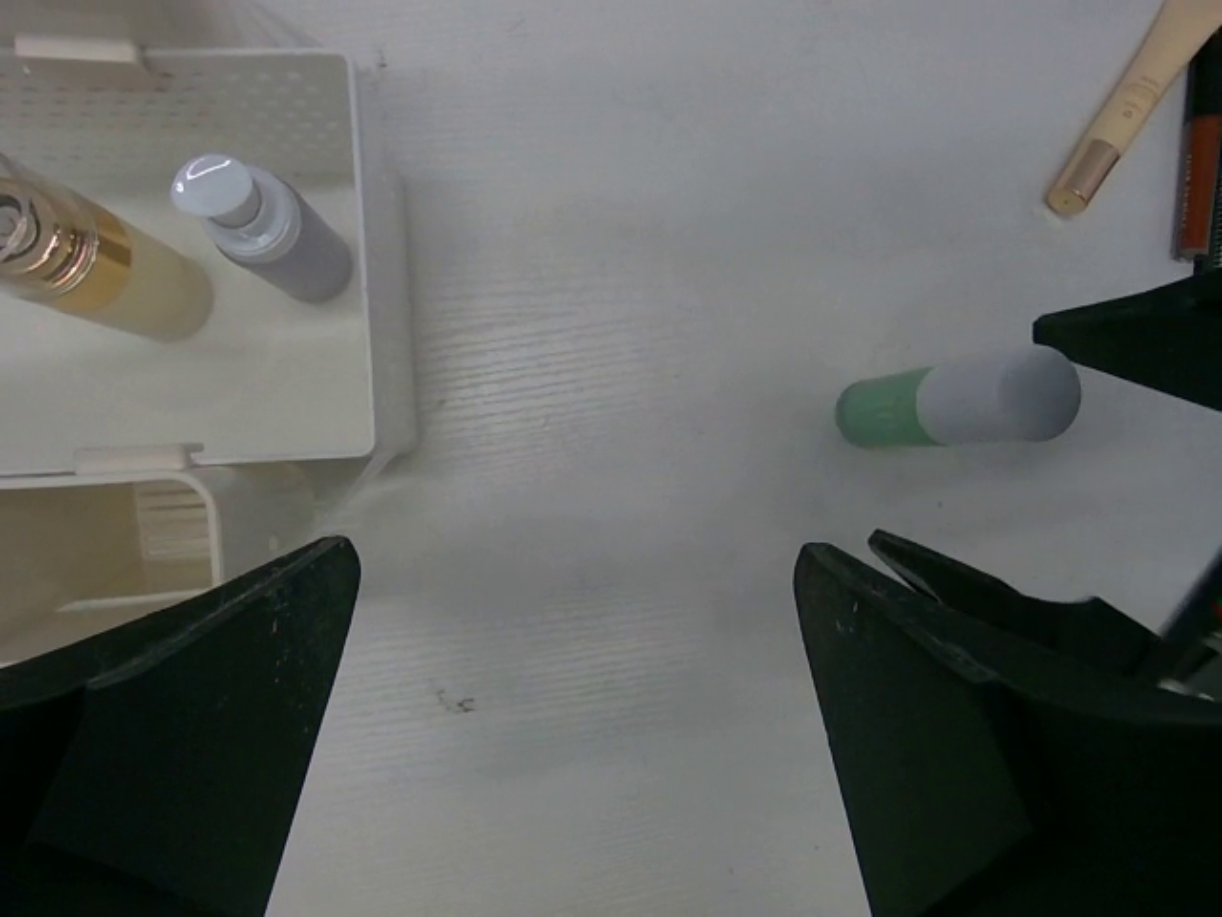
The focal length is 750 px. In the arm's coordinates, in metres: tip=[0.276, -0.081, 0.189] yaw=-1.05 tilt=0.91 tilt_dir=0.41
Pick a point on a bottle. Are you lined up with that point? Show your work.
Bottle: at (260, 224)
Where the gripper would land, going straight down: (533, 517)
Gap right in the image ≈ -0.085 m
Gap up in the image ≈ 0.090 m
Image right, in the arm's axes = (cos(yaw), sin(yaw)) = (cos(-1.05), sin(-1.05)) = (0.498, -0.867)
Image up, in the arm's axes = (-sin(yaw), cos(yaw)) = (0.867, 0.498)
Move = gap right × image right + gap up × image up = -0.085 × (0.498, -0.867) + 0.090 × (0.867, 0.498) = (0.036, 0.119) m
Goal = tip + move = (0.276, -0.081) + (0.036, 0.119) = (0.312, 0.038) m
Distance to move = √(0.036² + 0.119²) = 0.124 m
Lined up (within 0.02 m)? 0.124 ≥ 0.02, so no
